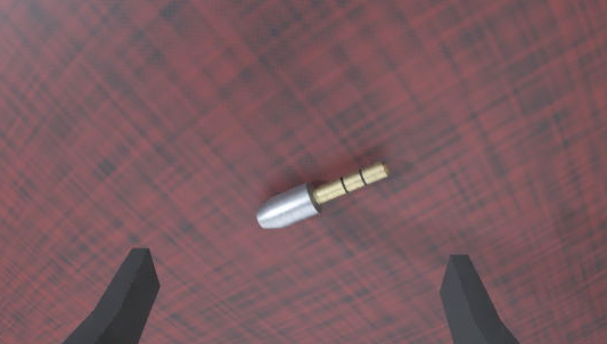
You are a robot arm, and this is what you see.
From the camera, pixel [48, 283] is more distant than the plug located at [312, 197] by 0.05 m.
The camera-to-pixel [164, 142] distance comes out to 0.16 m.
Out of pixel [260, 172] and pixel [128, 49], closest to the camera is pixel [128, 49].
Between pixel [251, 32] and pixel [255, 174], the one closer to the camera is pixel [251, 32].
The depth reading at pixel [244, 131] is 0.15 m.
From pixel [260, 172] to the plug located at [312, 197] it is 0.02 m.
